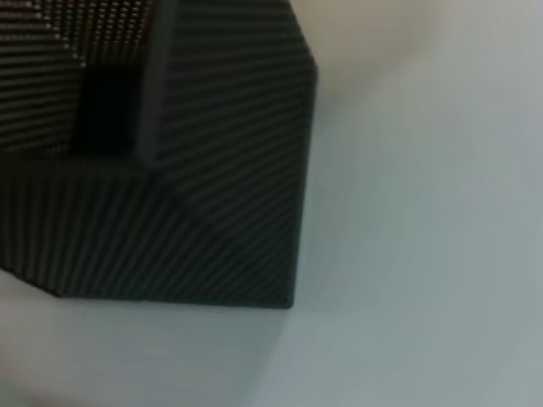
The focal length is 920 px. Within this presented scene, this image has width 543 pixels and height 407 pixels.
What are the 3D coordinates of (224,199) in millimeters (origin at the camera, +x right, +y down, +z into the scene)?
(-9, -1, 181)

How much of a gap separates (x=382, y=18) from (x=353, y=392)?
0.347 ft

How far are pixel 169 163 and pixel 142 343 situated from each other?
0.354ft

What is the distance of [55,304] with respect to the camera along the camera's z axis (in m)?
0.260

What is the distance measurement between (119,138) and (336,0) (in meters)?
0.075

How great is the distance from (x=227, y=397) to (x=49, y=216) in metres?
0.085

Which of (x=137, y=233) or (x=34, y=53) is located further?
(x=34, y=53)

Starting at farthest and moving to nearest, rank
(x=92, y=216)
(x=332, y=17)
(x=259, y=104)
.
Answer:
(x=332, y=17) > (x=259, y=104) > (x=92, y=216)

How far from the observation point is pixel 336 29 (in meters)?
0.268

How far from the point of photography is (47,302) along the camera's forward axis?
0.261 metres

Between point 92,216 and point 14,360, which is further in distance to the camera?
point 14,360

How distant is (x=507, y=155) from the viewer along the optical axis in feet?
0.793

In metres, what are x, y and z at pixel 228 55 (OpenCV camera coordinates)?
(-0.008, -0.029, 0.181)

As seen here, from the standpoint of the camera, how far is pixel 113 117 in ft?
0.876

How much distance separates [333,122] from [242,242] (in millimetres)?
76

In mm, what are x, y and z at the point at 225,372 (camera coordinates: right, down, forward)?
(-12, 44, 241)

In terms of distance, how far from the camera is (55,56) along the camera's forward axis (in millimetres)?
253

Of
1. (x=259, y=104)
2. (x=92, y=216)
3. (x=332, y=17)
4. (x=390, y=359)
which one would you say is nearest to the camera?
(x=92, y=216)

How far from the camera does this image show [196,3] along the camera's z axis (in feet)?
0.534

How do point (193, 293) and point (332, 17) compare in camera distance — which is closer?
point (193, 293)

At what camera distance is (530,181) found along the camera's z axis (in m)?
0.238

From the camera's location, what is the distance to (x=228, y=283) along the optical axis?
0.712 feet
